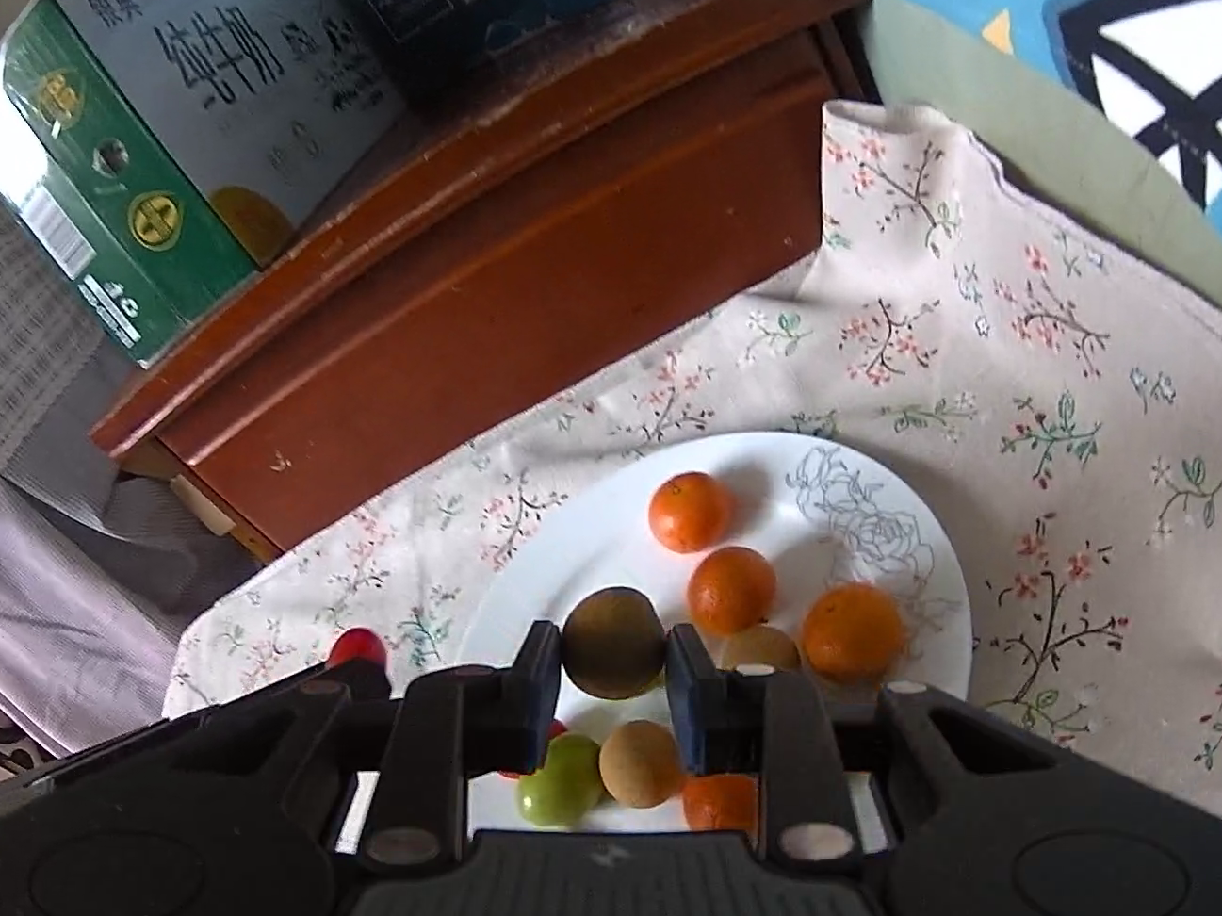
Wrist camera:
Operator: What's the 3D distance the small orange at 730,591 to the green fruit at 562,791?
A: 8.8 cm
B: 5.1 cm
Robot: A: 8.8 cm
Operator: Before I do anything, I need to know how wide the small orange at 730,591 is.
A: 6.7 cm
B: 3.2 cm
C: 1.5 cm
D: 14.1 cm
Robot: B: 3.2 cm
